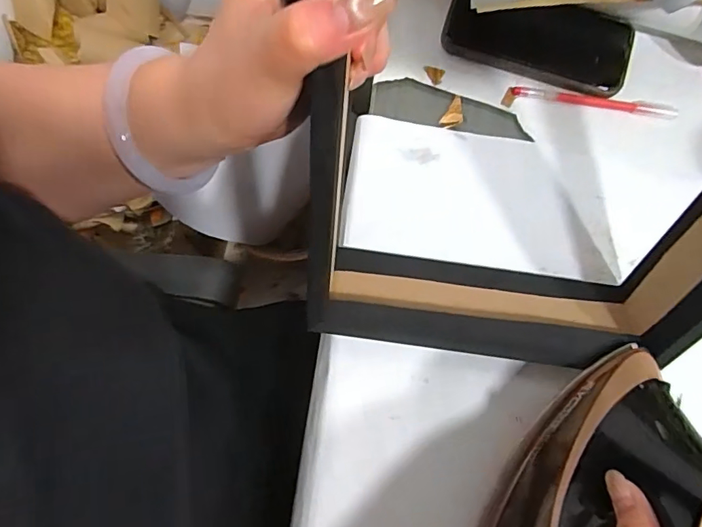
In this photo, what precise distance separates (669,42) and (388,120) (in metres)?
0.270

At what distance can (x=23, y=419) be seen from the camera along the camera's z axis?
19.3 centimetres

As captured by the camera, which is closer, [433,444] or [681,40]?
[433,444]

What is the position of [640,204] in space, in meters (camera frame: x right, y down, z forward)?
(0.249, -0.050, 0.420)

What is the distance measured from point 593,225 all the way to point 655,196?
6.6cm

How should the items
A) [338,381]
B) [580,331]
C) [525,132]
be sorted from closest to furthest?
[580,331] < [338,381] < [525,132]

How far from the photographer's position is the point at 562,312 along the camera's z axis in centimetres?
36.6

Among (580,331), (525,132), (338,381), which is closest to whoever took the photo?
(580,331)

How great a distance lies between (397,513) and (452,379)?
0.345 ft

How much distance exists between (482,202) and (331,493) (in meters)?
0.260

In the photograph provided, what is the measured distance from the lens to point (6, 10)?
69.0 centimetres

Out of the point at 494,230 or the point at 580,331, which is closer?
the point at 580,331

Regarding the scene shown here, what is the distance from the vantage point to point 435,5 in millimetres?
438

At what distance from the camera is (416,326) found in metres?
0.343

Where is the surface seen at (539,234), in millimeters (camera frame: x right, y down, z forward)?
(157, -24, 407)

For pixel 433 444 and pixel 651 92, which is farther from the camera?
pixel 651 92

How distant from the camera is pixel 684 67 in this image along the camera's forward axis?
44.2cm

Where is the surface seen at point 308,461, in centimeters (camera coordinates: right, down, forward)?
(-3.2, 14.9, 36.8)

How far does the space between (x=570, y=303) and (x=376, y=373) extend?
6.20 inches

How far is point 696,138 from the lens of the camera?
427mm

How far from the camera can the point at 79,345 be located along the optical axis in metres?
0.219

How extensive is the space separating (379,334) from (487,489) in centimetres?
14.0

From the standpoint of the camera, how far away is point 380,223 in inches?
16.03
